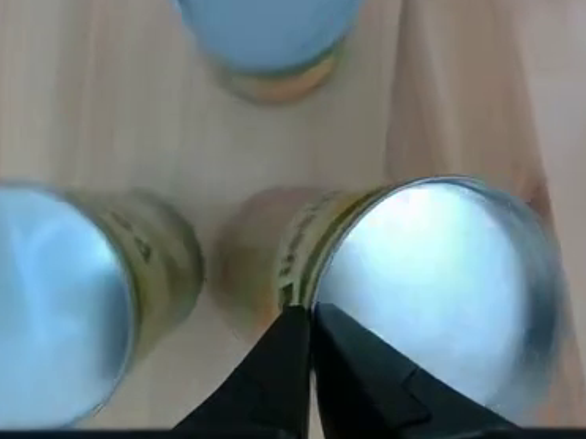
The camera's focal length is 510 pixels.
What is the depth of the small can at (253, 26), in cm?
16.0
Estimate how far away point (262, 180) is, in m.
0.217
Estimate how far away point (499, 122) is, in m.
0.255
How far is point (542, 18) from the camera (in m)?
0.252
